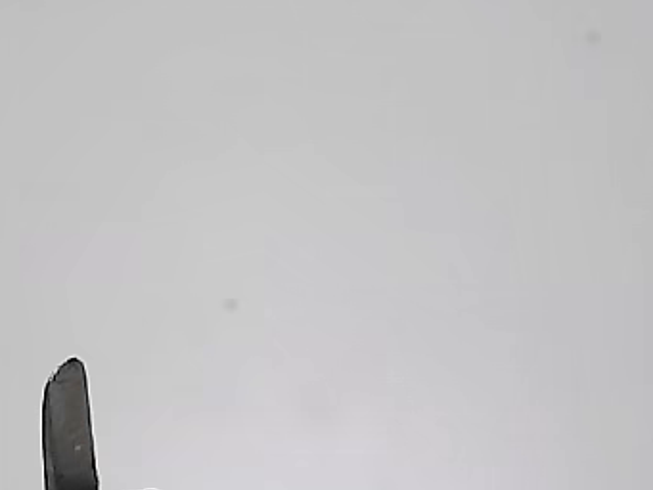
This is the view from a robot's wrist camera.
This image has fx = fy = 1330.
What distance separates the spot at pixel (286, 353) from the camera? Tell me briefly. The spot at pixel (286, 353) sits 299 millimeters from the camera.
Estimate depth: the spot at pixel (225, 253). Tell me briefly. The depth of the spot at pixel (225, 253) is 311 millimeters.
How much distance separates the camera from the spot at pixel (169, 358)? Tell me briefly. The spot at pixel (169, 358) sits 299 millimeters from the camera.
